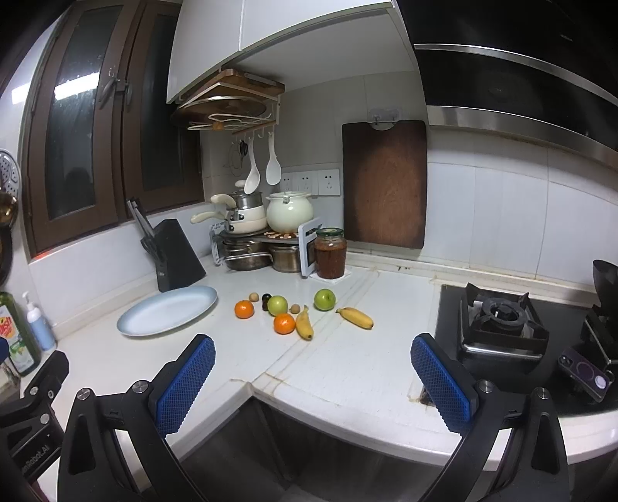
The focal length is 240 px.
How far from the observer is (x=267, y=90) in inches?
23.07

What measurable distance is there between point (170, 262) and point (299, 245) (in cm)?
41.3

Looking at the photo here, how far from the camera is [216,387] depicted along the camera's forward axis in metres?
0.343

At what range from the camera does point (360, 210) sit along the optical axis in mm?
731

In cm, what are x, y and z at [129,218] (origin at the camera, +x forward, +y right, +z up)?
(65.1, -64.4, 16.9)

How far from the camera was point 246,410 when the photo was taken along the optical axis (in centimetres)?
37.1

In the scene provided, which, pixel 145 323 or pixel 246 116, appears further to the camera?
pixel 246 116

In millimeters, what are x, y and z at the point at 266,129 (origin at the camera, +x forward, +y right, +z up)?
(727, -159, 478)

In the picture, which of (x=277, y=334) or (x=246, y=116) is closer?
(x=277, y=334)

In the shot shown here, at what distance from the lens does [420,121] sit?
53.9 centimetres

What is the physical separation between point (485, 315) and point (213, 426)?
524 millimetres

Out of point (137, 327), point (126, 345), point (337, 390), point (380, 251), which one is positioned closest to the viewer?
point (337, 390)

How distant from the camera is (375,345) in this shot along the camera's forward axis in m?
0.435

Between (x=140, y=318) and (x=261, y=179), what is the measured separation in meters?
0.676

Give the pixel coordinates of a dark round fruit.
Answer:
[265, 299]

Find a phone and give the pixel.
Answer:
(583, 372)

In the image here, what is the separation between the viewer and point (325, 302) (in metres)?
0.547

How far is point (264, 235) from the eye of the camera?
2.572 feet

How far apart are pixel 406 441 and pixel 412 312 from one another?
1.111ft

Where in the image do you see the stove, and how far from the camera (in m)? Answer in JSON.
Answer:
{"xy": [502, 321], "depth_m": 0.363}

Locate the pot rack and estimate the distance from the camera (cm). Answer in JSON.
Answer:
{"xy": [277, 239], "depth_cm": 73.2}
